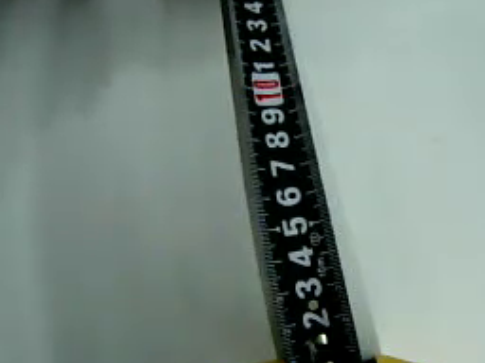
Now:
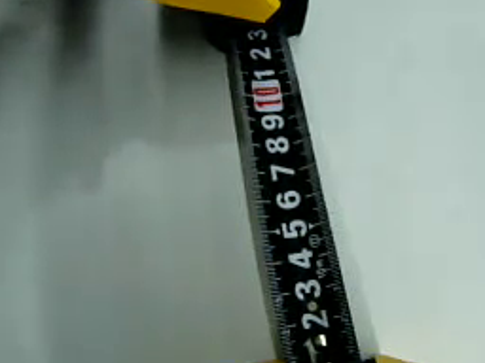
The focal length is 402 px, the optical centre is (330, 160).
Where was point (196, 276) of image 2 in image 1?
[183, 193]
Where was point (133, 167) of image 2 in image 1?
[128, 94]
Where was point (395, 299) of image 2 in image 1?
[376, 215]
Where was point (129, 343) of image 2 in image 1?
[115, 262]
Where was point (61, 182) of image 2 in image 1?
[59, 113]
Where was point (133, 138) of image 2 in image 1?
[129, 69]
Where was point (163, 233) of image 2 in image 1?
[154, 153]
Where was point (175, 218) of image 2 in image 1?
[165, 138]
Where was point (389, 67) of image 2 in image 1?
[373, 3]
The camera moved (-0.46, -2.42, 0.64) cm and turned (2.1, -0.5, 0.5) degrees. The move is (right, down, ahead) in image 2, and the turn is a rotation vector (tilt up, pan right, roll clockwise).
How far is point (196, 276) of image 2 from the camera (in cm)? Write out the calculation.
Match in image 1: (183, 193)
Lens distortion: too large to triangulate
Depth by eye: about 13.5 cm
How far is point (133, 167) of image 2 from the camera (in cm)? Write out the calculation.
Match in image 1: (128, 94)
Lens distortion: too large to triangulate
Depth by eye: about 14.8 cm
